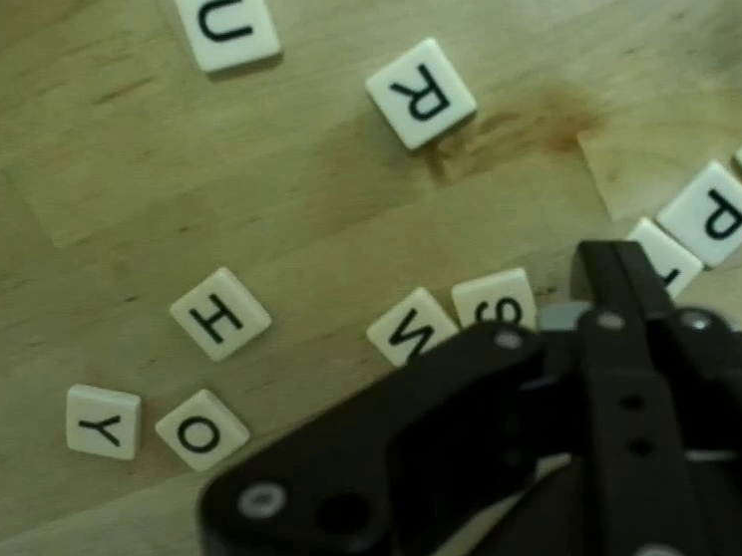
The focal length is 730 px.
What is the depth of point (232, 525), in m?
0.08
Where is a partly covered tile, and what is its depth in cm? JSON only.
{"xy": [496, 296], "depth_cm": 17.6}
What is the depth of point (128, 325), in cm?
19.0
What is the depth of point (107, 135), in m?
0.17
